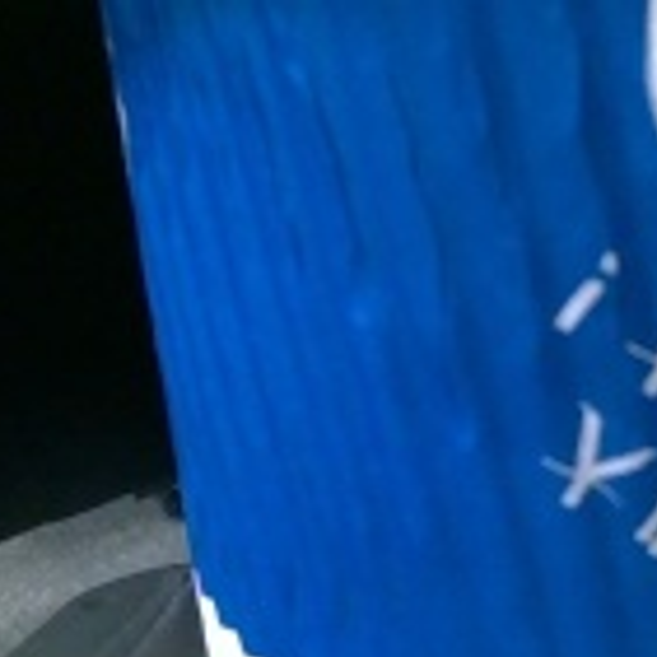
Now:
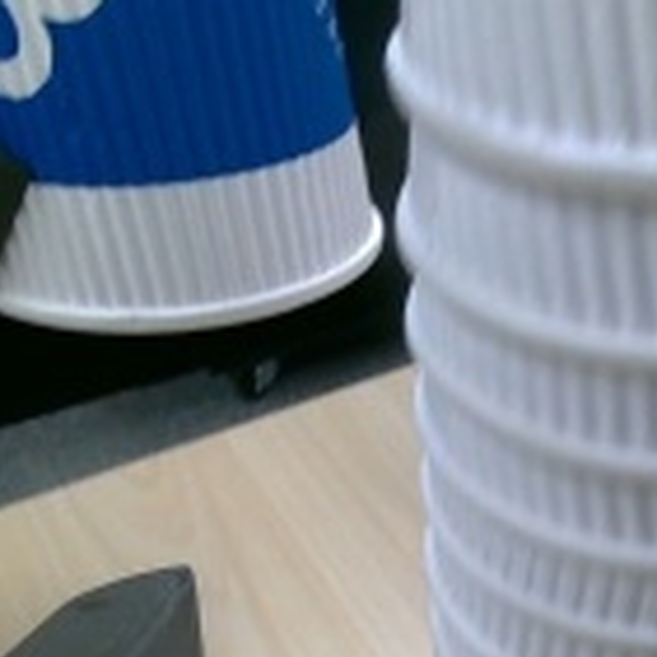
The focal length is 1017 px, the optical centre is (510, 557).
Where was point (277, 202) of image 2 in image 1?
out of view
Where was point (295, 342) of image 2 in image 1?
hidden
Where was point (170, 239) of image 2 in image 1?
out of view
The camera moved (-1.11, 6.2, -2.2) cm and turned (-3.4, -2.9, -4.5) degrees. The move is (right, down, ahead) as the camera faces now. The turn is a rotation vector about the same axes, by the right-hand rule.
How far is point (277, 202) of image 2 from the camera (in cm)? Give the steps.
Same point in image 1: out of view, so can't triangulate
Depth ≈ 16.8 cm
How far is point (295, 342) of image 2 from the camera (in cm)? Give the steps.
Same point in image 1: hidden, so can't triangulate
Depth ≈ 168.0 cm
